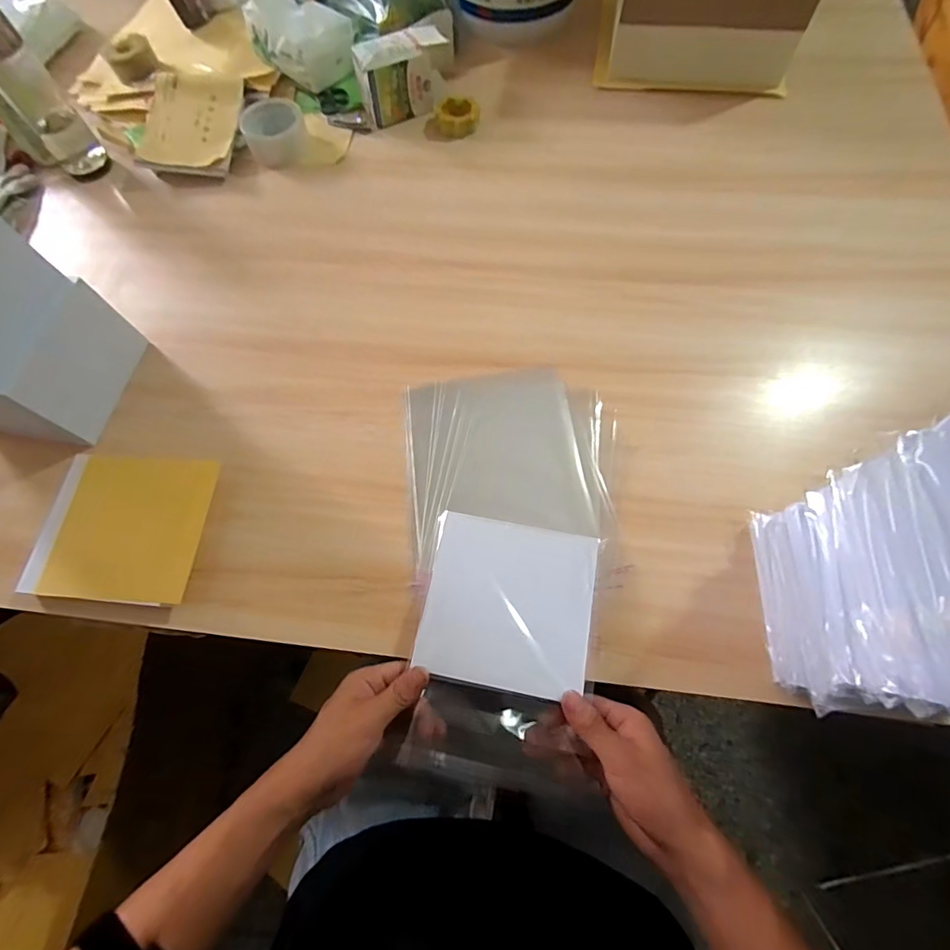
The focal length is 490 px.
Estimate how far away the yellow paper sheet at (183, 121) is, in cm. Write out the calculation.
Endpoints: (144, 126), (238, 126)
Physical size ≈ 14.3 cm
Size in pixels = 238 - 144 = 94 px
Distance from the camera = focal length × physical size / size in pixels = 490 × 14.3 / 94 = 74.5 cm
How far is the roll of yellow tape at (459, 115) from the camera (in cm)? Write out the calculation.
Endpoints: (433, 117), (479, 117)
Physical size ≈ 7.1 cm
Size in pixels = 479 - 433 = 46 px
Distance from the camera = focal length × physical size / size in pixels = 490 × 7.1 / 46 = 75.6 cm
